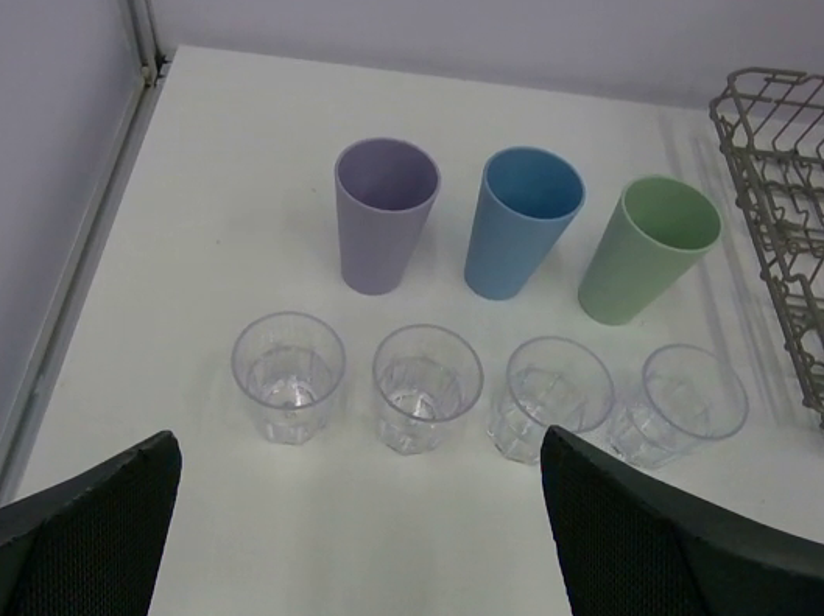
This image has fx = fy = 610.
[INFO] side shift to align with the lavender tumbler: 0.025 m to the right
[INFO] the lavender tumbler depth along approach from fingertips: 0.393 m
